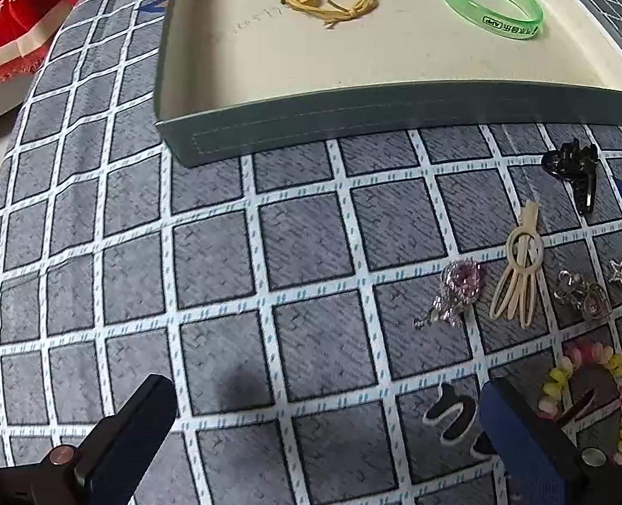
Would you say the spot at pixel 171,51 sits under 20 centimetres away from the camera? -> Yes.
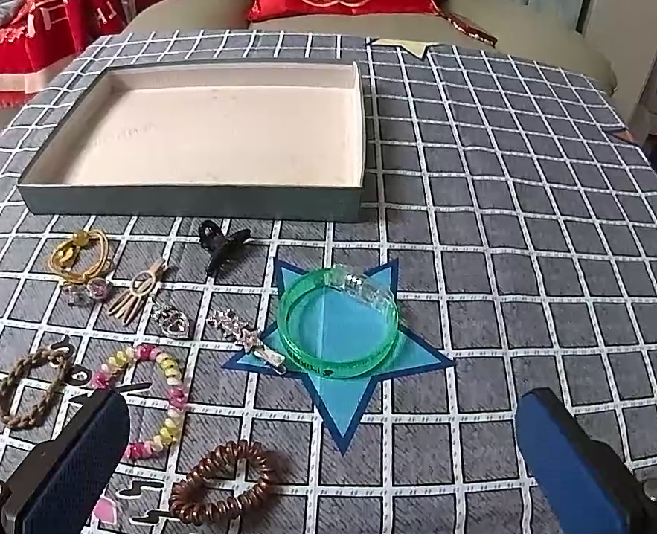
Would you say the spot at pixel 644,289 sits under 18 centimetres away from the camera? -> No.
